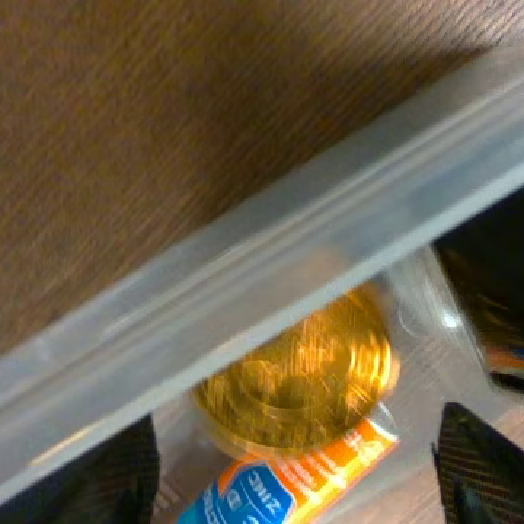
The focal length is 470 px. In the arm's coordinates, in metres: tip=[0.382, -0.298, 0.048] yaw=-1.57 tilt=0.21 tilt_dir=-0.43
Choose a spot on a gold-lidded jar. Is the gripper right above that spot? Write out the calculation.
Gold-lidded jar: at (286, 401)
Where the gripper would land: (285, 331)
Offset right in the picture ≈ 0.000 m
Offset up in the picture ≈ -0.022 m
Picture right, in the arm's axes = (cos(yaw), sin(yaw)) = (cos(-1.57), sin(-1.57)) = (0.001, -1.000)
Picture up, in the arm's axes = (-sin(yaw), cos(yaw)) = (1.000, 0.001)
Move = offset right * picture right + offset up * picture up = 0.000 * (0.001, -1.000) + (-0.022) * (1.000, 0.001) = (-0.022, 0.000) m
New position = tip + move = (0.382, -0.298) + (-0.022, 0.000) = (0.360, -0.298) m
Length of the move = sqrt((-0.022)^2 + 0.000^2) = 0.022 m
Lined up (within 0.02 m)? 0.022 >= 0.02, so no
